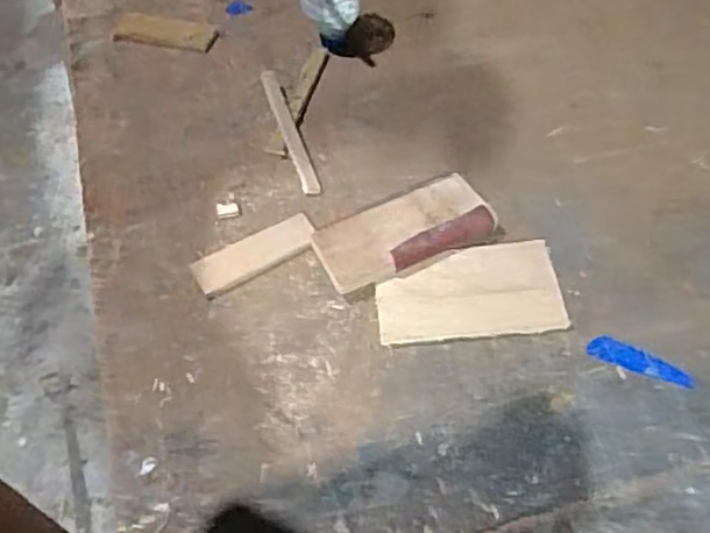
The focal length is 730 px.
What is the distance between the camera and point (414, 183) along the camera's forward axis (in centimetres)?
68.1

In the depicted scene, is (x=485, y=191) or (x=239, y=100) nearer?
(x=485, y=191)

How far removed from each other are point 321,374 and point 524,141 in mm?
302

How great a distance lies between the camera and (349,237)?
62.1cm

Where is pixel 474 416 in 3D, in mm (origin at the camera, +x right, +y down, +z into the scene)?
(91, 115, 559)

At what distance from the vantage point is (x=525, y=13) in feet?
2.62

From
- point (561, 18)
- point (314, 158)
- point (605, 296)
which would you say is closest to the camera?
point (605, 296)

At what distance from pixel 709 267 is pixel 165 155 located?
19.94 inches

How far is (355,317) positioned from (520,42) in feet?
1.21

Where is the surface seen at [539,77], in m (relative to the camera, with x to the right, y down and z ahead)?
(0.188, -0.193, 0.744)

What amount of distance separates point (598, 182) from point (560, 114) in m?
0.08

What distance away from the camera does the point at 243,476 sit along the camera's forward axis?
54.6 centimetres

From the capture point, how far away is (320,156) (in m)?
0.71

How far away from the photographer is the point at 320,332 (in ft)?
1.99

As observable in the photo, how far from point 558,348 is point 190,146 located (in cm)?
39.8

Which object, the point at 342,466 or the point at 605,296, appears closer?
the point at 342,466

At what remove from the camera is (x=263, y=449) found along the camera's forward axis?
555mm

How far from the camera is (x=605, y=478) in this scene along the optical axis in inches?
20.68

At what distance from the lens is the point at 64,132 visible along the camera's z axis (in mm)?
1808

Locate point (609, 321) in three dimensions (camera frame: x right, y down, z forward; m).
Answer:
(0.206, 0.045, 0.590)

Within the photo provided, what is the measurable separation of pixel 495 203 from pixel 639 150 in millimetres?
158

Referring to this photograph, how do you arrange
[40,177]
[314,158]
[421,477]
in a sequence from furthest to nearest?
[40,177]
[314,158]
[421,477]
